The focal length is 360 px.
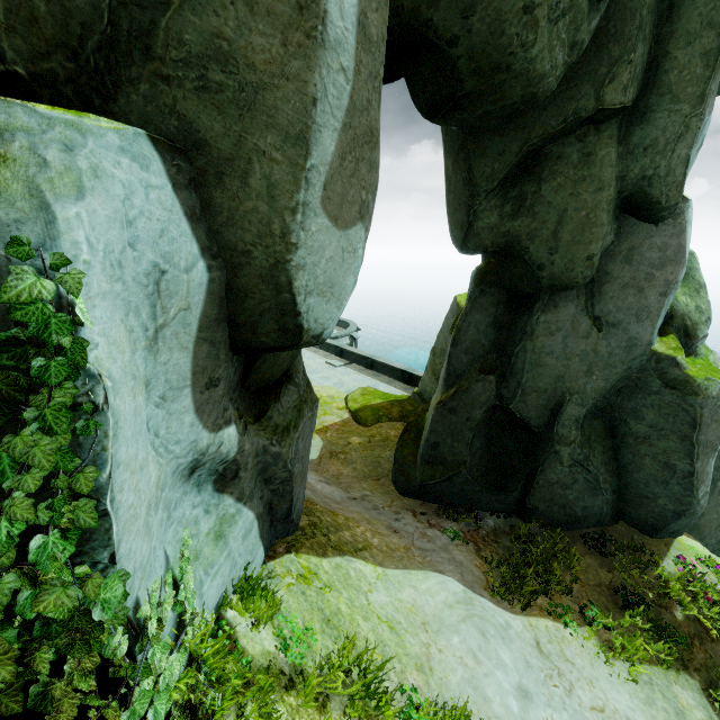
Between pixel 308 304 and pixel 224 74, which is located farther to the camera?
pixel 308 304

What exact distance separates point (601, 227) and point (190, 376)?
7.65 meters

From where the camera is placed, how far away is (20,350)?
1679 millimetres

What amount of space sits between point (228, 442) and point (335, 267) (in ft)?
7.19

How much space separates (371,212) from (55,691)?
4.22 meters

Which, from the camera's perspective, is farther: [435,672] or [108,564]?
[435,672]

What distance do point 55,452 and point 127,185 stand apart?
5.15 ft

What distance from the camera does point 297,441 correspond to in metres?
5.25

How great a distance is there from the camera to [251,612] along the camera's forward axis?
13.4 feet

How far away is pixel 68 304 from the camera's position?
67.3 inches

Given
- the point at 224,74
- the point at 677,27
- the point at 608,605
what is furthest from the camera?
the point at 608,605

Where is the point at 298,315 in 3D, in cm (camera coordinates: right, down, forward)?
(-58, -42, 340)

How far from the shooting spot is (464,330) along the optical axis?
932 cm

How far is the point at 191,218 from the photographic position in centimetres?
270

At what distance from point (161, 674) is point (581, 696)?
6808mm

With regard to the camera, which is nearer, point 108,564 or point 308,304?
point 108,564

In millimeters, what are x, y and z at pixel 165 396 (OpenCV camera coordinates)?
(-1568, 295, 2908)

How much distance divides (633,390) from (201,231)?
9462 mm

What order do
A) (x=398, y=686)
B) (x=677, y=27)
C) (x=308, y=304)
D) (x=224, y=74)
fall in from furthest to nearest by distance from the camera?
(x=677, y=27), (x=398, y=686), (x=308, y=304), (x=224, y=74)

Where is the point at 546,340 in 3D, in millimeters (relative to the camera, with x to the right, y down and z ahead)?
(4158, -440, 8039)

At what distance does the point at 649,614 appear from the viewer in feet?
24.9

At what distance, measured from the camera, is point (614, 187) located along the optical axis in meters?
6.65

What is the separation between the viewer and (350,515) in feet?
26.6
